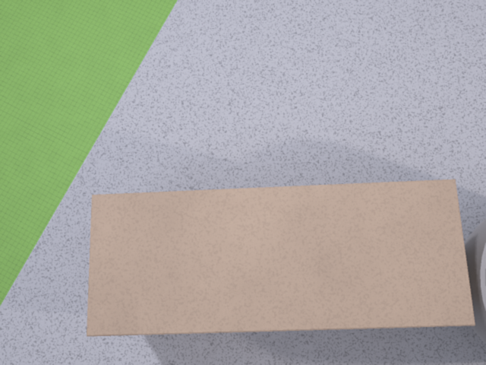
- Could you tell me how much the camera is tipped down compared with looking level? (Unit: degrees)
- Around 78 deg
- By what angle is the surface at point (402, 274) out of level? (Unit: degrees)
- Around 0 deg
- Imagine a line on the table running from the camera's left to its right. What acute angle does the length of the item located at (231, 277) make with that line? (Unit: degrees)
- Around 2 deg
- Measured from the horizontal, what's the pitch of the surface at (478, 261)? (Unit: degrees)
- Around 88 deg
